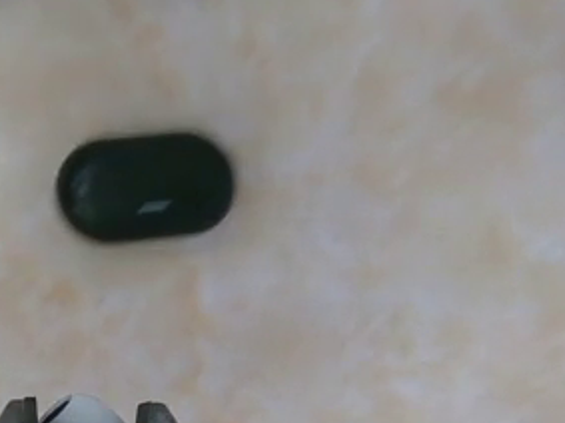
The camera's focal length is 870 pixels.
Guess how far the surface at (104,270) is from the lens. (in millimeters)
327
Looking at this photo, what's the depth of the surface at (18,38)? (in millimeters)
318
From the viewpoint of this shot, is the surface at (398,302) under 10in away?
no
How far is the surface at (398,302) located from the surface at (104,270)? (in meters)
0.121
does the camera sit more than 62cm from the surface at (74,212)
no
